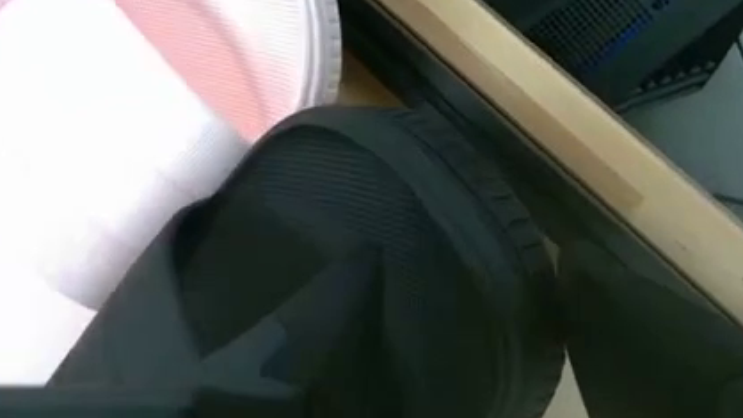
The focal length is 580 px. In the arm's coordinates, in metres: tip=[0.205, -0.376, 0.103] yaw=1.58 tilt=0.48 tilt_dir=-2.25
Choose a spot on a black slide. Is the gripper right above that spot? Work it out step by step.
Black slide: at (375, 280)
Going straight down, the gripper lands at: (480, 259)
Offset right in the image ≈ -0.010 m
Offset up in the image ≈ 0.001 m
Image right, in the arm's axes = (cos(yaw), sin(yaw)) = (cos(1.58), sin(1.58)) = (-0.009, 1.000)
Image up, in the arm's axes = (-sin(yaw), cos(yaw)) = (-1.000, -0.009)
Move = offset right × image right + offset up × image up = -0.010 × (-0.009, 1.000) + 0.001 × (-1.000, -0.009) = (-0.001, -0.010) m
New position = tip + move = (0.205, -0.376) + (-0.001, -0.010) = (0.204, -0.386) m
Distance to move = √((-0.001)² + (-0.010)²) = 0.010 m
Lined up (within 0.02 m)? 0.010 < 0.02, so yes
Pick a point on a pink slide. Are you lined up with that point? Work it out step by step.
Pink slide: at (93, 104)
Going straight down, the gripper lands at: (480, 259)
Offset right in the image ≈ -0.117 m
Offset up in the image ≈ 0.031 m
Image right, in the arm's axes = (cos(yaw), sin(yaw)) = (cos(1.58), sin(1.58)) = (-0.009, 1.000)
Image up, in the arm's axes = (-sin(yaw), cos(yaw)) = (-1.000, -0.009)
Move = offset right × image right + offset up × image up = -0.117 × (-0.009, 1.000) + 0.031 × (-1.000, -0.009) = (-0.030, -0.117) m
New position = tip + move = (0.205, -0.376) + (-0.030, -0.117) = (0.175, -0.493) m
Distance to move = √((-0.030)² + (-0.117)²) = 0.121 m
Lined up (within 0.02 m)? 0.121 ≥ 0.02, so no
